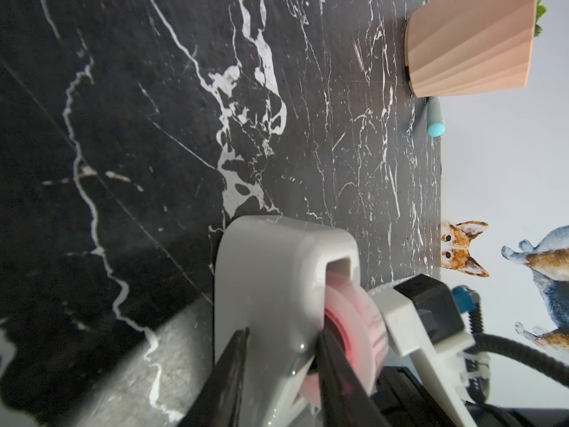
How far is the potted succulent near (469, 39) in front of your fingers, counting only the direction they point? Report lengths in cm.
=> 26.0cm
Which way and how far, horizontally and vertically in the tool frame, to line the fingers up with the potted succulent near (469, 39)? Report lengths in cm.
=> Right 21.3cm / up 12.6cm
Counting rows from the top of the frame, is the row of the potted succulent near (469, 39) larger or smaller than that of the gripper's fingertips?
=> Smaller
